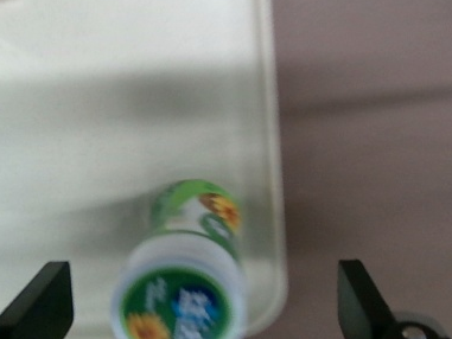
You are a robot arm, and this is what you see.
- the green gum distance (gripper tips): 38 mm.
- the cream tray located at <151, 1> offset above or below gripper aim (wrist camera): Up by 97 mm.
